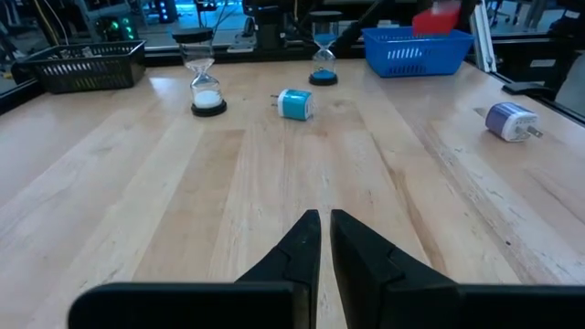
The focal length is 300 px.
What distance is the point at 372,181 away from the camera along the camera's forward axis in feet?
0.836

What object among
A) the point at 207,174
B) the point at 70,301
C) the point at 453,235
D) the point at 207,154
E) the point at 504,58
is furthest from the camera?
the point at 504,58

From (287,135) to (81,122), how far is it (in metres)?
0.270

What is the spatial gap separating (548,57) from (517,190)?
52.7cm

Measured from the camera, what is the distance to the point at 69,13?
349.5 centimetres

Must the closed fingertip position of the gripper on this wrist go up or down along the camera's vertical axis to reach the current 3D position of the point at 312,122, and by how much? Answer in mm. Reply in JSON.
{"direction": "up", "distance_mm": 73}

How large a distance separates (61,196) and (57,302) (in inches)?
4.56

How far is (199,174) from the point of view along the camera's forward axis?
0.272 m

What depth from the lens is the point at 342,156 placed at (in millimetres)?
288

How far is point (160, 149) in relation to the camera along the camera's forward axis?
313 mm

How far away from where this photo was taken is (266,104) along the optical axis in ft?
1.317

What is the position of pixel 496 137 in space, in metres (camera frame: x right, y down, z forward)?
(0.211, -0.031, 0.307)

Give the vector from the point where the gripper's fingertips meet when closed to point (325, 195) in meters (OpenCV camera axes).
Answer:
(0.015, 0.003, 0.132)

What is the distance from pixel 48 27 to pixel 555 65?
4.595 metres

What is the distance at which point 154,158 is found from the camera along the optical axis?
298 millimetres

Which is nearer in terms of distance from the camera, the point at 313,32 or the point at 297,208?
the point at 297,208

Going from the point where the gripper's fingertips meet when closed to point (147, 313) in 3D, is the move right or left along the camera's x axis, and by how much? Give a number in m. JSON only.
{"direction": "left", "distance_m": 0.028}

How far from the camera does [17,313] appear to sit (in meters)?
0.166

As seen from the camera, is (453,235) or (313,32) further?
(313,32)

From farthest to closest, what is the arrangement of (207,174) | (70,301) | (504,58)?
(504,58), (207,174), (70,301)

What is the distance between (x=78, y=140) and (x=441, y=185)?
15.13 inches

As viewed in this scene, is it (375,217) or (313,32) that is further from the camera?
(313,32)

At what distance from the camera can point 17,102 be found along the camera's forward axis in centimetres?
43.0

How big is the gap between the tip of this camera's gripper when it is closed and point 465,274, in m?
0.122

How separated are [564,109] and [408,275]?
1.423ft

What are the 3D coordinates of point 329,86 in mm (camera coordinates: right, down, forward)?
(52, -123, 449)

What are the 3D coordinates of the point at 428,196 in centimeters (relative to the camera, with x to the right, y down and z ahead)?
(10.6, 2.3, 23.5)
